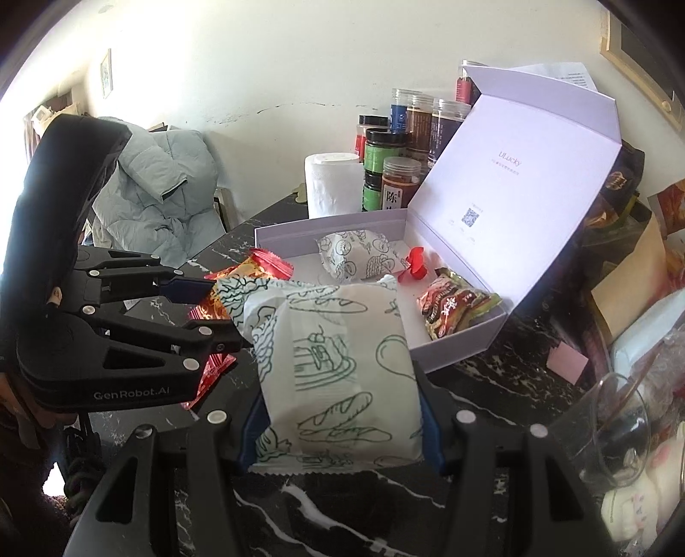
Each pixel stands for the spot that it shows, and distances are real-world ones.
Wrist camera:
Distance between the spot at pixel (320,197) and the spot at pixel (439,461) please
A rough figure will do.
Approximately 14 inches.
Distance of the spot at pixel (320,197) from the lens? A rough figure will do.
Approximately 14 inches.
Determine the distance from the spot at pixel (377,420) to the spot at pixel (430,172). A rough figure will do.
Approximately 14 inches.
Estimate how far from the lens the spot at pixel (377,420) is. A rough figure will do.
Approximately 3 inches.
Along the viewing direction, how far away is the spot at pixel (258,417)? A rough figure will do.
Approximately 3 inches.
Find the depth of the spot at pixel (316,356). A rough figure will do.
Approximately 3 inches.
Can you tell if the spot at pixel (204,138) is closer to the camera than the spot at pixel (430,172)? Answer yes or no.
No.
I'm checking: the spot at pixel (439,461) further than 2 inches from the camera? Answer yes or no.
Yes.
